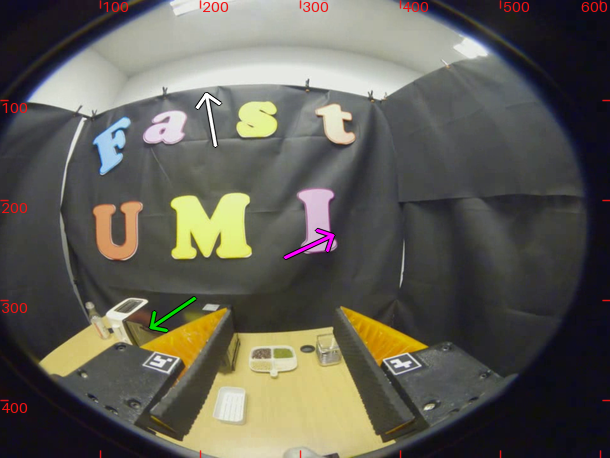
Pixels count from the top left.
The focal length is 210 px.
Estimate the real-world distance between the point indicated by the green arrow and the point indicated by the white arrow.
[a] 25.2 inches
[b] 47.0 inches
[b] 47.0 inches
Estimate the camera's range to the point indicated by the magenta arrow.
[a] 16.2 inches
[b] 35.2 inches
[b] 35.2 inches
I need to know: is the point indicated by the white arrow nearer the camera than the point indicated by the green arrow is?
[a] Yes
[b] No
[b] No
